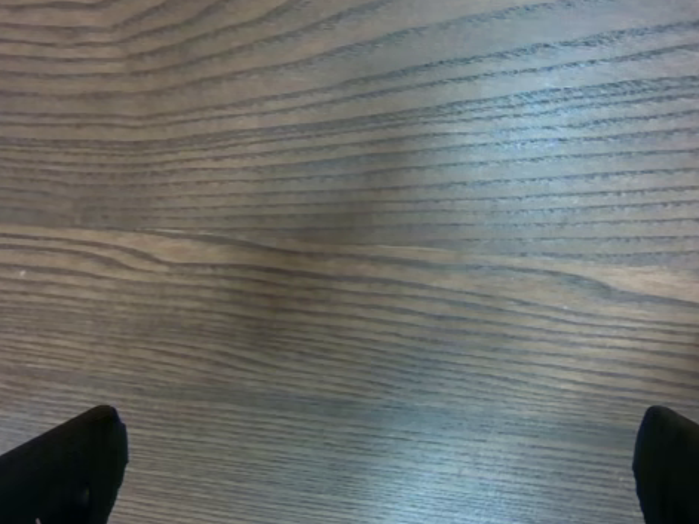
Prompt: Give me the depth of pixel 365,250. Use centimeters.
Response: 21.1 cm.

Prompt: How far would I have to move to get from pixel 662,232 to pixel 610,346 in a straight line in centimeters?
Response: 5.2 cm.

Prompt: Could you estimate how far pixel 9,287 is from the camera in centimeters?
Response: 24.0 cm.

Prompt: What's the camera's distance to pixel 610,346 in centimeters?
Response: 20.2 cm.

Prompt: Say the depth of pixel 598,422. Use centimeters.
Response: 20.8 cm.

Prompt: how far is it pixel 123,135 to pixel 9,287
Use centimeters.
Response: 9.6 cm.

